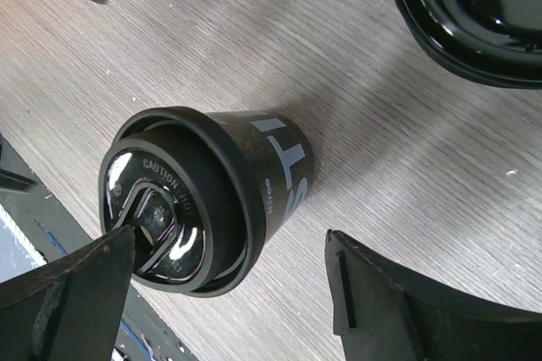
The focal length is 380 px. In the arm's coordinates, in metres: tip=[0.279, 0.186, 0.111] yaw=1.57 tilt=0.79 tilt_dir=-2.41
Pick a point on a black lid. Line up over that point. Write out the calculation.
Black lid: pixel (471, 13)
Going straight down, the gripper lands at: (226, 237)
Offset right in the picture ~ 0.069 m
Offset up in the picture ~ 0.079 m
Picture right, in the arm's axes = (cos(yaw), sin(yaw)) = (cos(1.57), sin(1.57)) = (0.001, 1.000)
Picture up, in the arm's axes = (-sin(yaw), cos(yaw)) = (-1.000, 0.001)
Move = offset right * picture right + offset up * picture up = 0.069 * (0.001, 1.000) + 0.079 * (-1.000, 0.001) = (-0.079, 0.069) m
Target = tip + move = (0.279, 0.186) + (-0.079, 0.069) = (0.200, 0.255) m
Distance to move = sqrt((-0.079)**2 + 0.069**2) = 0.105 m
Already lined up (within 0.02 m)? 0.105 >= 0.02, so no
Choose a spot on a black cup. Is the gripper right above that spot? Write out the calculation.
Black cup: pixel (205, 185)
Going straight down, the gripper lands at: (226, 237)
Offset right in the picture ~ -0.004 m
Offset up in the picture ~ 0.022 m
Picture right, in the arm's axes = (cos(yaw), sin(yaw)) = (cos(1.57), sin(1.57)) = (0.001, 1.000)
Picture up, in the arm's axes = (-sin(yaw), cos(yaw)) = (-1.000, 0.001)
Move = offset right * picture right + offset up * picture up = -0.004 * (0.001, 1.000) + 0.022 * (-1.000, 0.001) = (-0.022, -0.004) m
Target = tip + move = (0.279, 0.186) + (-0.022, -0.004) = (0.257, 0.182) m
Distance to move = sqrt((-0.022)**2 + (-0.004)**2) = 0.022 m
Lined up (within 0.02 m)? 0.022 >= 0.02, so no
